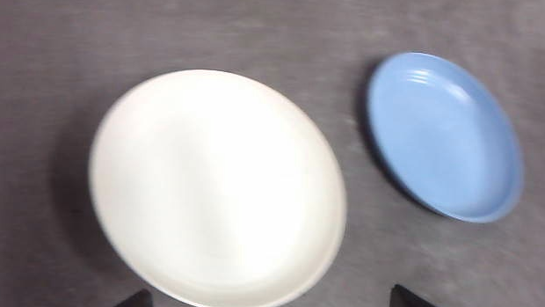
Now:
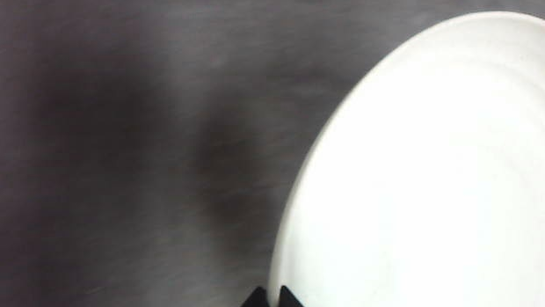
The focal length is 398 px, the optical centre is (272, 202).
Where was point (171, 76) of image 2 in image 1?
[146, 16]
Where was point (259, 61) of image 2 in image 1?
[213, 6]
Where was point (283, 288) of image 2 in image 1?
on the gripper
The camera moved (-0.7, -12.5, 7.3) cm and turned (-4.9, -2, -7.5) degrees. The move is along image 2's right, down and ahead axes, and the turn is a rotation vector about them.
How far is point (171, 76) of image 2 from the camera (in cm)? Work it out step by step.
In image 1: (146, 16)
Lens distortion: small
With the camera's turn undone = (146, 16) rotated by (4.9, 2, 7.5) degrees = (184, -40)
Parallax in y = -40 - 76 = -116 px
Pixels from centre = -40 - 202 = -242 px
Depth = (focal length * move down - pixels from centre * move ahead) / parallax = (398 * (-12.5) - (-242) * 7.3) / (-116) = (-4975 - (-1766.6)) / (-116) = -3208.4 / (-116) = 27.7 cm
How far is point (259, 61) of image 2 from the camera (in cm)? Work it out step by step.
In image 1: (213, 6)
Lens distortion: small
With the camera's turn undone = (213, 6) rotated by (4.9, 2, 7.5) degrees = (254, -43)
Parallax in y = -43 - 61 = -104 px
Pixels from centre = -43 - 202 = -245 px
Depth = (focal length * move down - pixels from centre * move ahead) / parallax = (398 * (-12.5) - (-245) * 7.3) / (-104) = (-4975 - (-1788.5)) / (-104) = -3186.5 / (-104) = 30.6 cm
